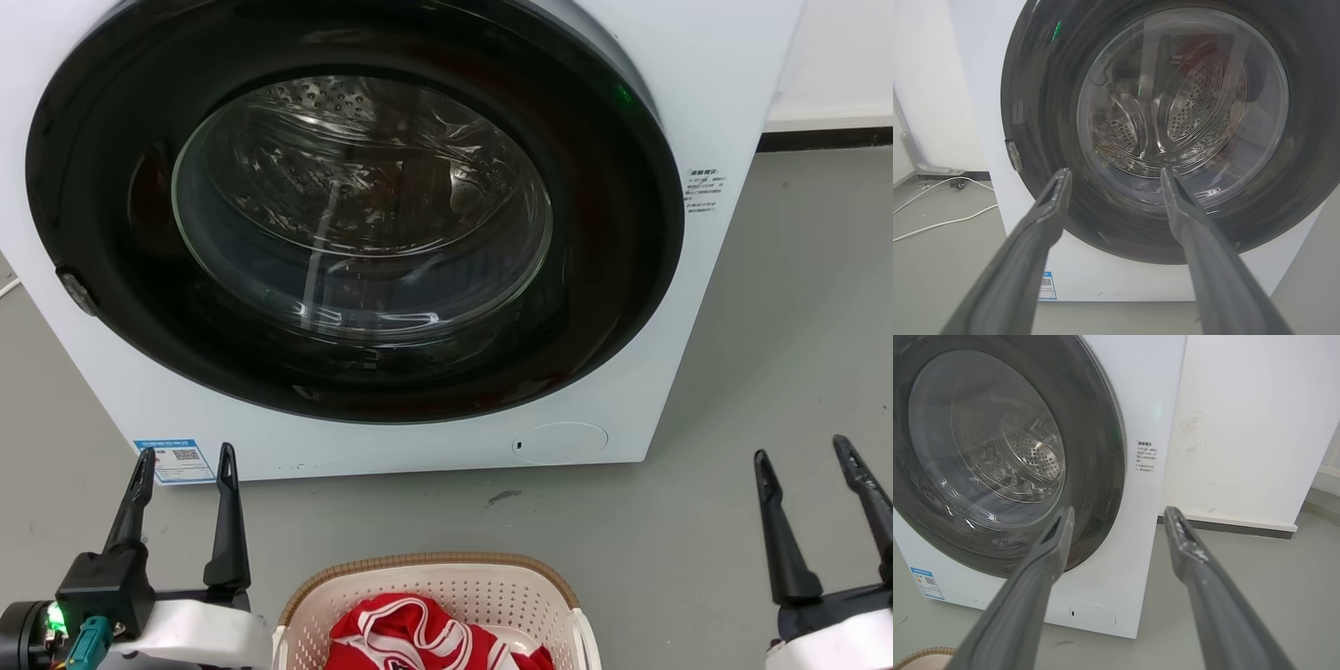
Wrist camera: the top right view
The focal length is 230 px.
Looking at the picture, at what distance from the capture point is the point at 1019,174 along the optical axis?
34.6 cm

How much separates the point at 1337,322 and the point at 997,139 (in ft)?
2.790

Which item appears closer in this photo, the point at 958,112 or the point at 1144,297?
the point at 1144,297

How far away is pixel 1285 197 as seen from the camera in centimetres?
34.7

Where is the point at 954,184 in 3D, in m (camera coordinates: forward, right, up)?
(1.032, -0.730, -0.074)

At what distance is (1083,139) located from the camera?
1.172 feet

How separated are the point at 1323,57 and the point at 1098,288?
23.05 inches

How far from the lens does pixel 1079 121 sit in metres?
0.342

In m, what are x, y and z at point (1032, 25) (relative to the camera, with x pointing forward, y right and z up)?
(0.249, -0.094, 0.160)

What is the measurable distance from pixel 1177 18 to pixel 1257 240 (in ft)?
1.218

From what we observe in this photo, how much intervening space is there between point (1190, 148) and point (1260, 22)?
20.8cm

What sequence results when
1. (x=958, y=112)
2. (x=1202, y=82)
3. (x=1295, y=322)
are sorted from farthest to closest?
(x=958, y=112)
(x=1295, y=322)
(x=1202, y=82)

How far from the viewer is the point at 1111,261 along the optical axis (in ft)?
1.607

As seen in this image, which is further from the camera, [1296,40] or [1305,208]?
[1305,208]

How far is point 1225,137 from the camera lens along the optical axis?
383mm

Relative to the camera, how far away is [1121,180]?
1.335ft

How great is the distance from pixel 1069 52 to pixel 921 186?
46.77 inches

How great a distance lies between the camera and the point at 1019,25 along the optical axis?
249 millimetres

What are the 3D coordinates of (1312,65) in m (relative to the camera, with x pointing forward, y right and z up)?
(0.261, 0.242, 0.127)

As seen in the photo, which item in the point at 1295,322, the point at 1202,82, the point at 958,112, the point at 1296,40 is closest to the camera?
the point at 1296,40

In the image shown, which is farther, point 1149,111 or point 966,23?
point 1149,111

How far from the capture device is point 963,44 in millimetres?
280

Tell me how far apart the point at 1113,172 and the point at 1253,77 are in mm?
258
